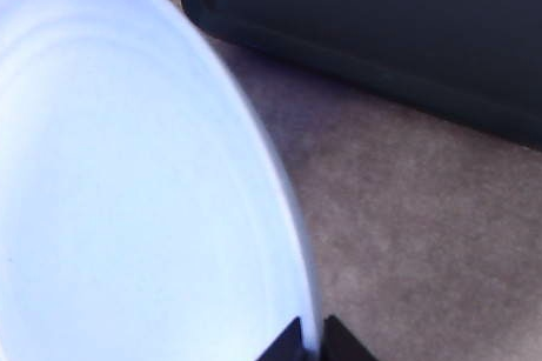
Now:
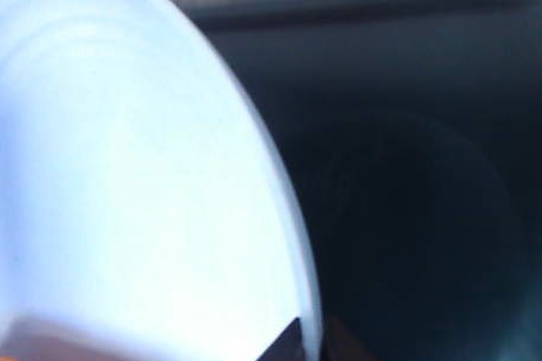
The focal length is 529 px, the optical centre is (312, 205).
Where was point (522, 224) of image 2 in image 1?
out of view
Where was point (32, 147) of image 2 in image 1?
out of view
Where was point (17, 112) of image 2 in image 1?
out of view
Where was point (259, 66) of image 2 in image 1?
out of view
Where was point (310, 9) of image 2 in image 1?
out of view
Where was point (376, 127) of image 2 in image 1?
out of view
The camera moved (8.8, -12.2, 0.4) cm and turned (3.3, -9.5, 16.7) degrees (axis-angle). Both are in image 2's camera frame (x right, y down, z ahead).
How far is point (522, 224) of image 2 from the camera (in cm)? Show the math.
In image 1: out of view, so can't triangulate
Depth: about 17.5 cm
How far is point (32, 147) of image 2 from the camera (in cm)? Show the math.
In image 1: out of view, so can't triangulate
Depth: about 18.1 cm
